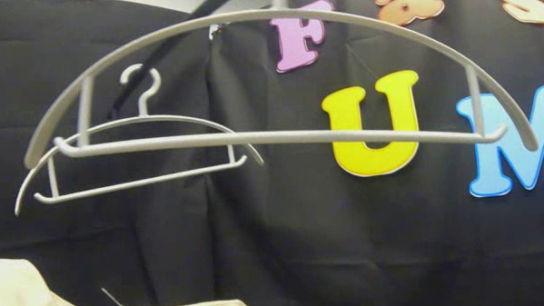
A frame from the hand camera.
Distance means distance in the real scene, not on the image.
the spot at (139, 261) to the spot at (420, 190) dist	99.2 cm.
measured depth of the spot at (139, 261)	94.0 cm.
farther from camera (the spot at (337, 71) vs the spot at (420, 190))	The spot at (337, 71).
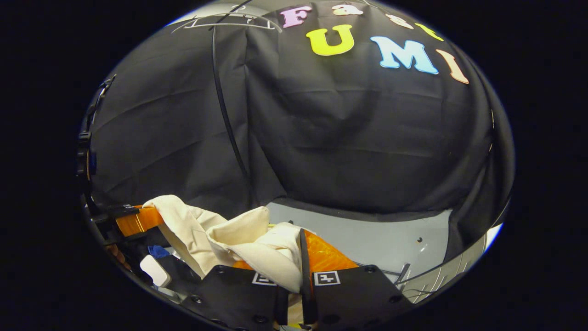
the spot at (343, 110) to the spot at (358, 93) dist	13.7 cm.
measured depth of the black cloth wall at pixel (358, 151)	74.6 cm.
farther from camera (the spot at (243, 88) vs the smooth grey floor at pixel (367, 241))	The spot at (243, 88).
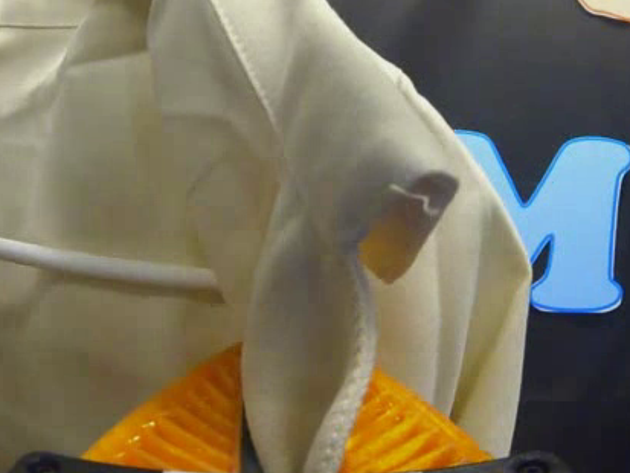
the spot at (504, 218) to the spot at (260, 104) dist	11.4 cm.
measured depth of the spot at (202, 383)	11.3 cm.
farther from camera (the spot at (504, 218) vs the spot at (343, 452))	The spot at (504, 218).
